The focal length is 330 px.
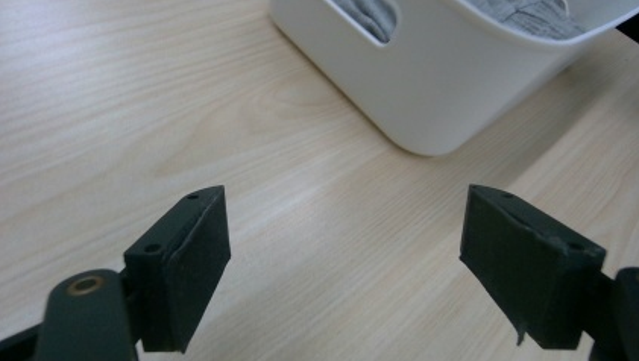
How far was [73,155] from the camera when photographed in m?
0.165

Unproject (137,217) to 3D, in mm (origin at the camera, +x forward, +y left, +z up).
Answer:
(156, 86, -18)

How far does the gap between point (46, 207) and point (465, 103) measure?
0.673 ft

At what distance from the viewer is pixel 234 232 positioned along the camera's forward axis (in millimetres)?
162

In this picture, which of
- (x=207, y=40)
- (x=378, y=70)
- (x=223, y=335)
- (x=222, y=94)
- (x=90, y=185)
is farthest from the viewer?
(x=207, y=40)

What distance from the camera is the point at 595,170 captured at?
24.8 cm

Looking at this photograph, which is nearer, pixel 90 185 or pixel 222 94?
pixel 90 185

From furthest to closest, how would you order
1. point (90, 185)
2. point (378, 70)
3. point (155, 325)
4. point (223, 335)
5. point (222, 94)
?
1. point (222, 94)
2. point (378, 70)
3. point (90, 185)
4. point (223, 335)
5. point (155, 325)

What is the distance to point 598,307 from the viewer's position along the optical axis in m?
0.065

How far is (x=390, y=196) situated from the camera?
0.194 m

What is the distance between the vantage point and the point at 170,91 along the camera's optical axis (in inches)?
7.82

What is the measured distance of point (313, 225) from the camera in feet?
0.569

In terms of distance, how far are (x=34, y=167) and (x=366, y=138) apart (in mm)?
178

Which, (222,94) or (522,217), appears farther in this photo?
(222,94)

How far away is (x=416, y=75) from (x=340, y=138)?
0.061 m

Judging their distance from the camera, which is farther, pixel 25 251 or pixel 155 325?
pixel 25 251

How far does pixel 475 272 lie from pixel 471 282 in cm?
9.7

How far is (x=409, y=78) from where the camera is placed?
17.2 cm

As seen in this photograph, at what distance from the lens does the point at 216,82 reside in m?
0.210

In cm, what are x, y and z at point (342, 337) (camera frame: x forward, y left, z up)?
(14.8, -1.0, -7.1)

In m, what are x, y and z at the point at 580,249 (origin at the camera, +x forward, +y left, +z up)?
(0.065, -0.052, -0.014)

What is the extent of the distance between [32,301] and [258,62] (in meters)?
0.178

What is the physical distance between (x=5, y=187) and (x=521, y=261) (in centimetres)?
20.5
